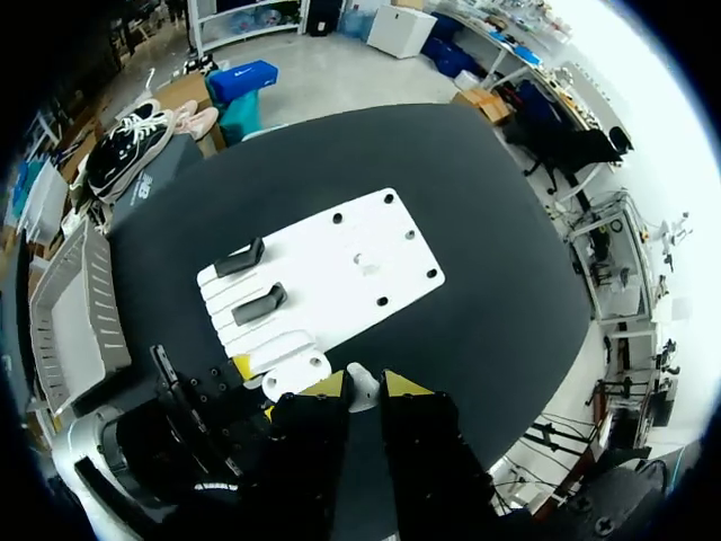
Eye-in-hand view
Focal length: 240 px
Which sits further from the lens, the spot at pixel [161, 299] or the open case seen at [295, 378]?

The spot at pixel [161, 299].

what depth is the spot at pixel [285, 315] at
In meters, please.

0.268 meters.

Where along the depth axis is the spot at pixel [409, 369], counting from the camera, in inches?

11.6 inches.

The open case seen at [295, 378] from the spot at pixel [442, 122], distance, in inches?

20.7 inches.

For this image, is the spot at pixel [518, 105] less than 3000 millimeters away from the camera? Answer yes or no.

Yes.

